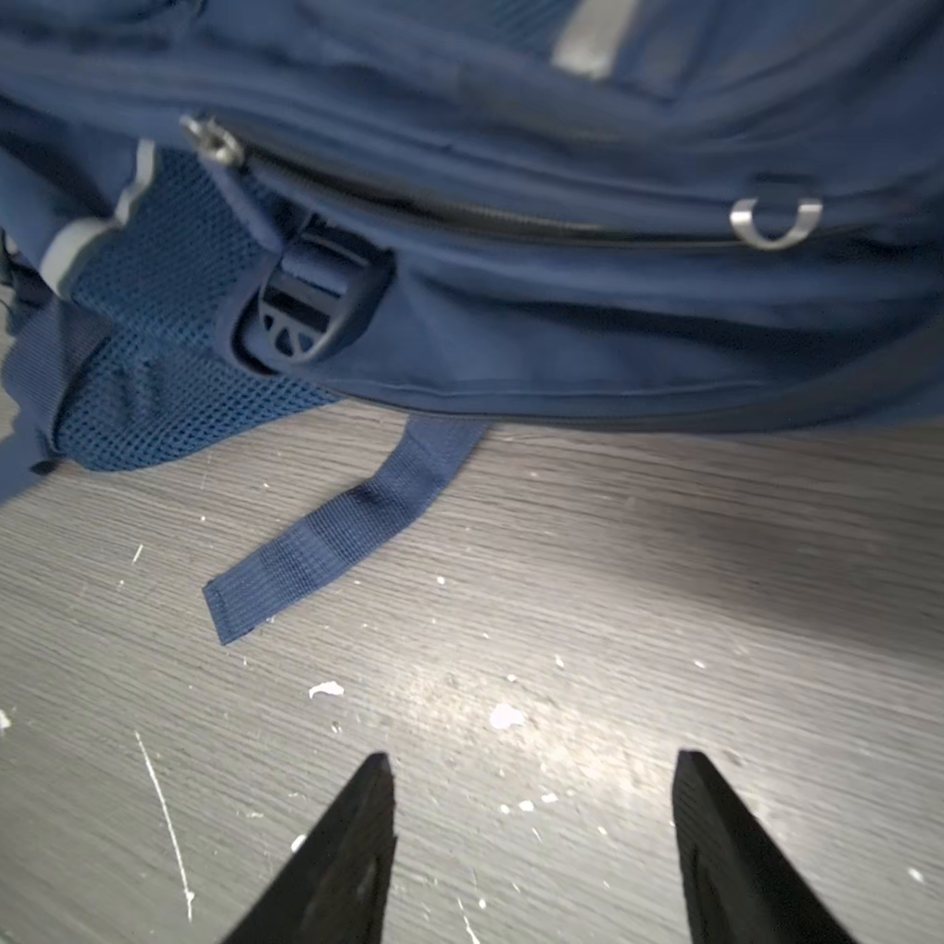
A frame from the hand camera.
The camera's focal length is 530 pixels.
Is the navy fabric at (300, 562) leftward or rightward of the gripper?
=> Looks like left.
Is the bag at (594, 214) leftward or rightward of the gripper?
=> Looks like right.
Is the white reflective strip at (75, 237) leftward or rightward of the gripper?
=> Looks like left.
Can you tell how far the navy fabric at (300, 562) is from the camera?
=> Around 21 cm.
